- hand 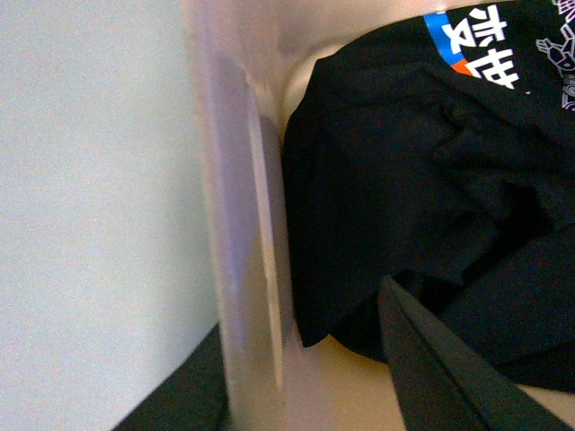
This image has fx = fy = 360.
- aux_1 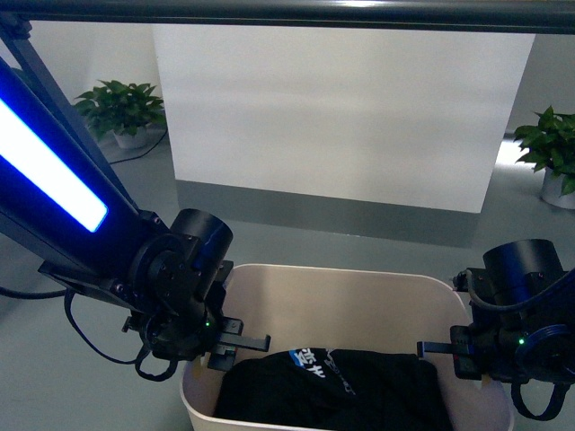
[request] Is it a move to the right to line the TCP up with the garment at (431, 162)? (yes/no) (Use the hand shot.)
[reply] Yes.
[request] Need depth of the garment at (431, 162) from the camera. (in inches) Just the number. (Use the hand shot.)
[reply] 8.7
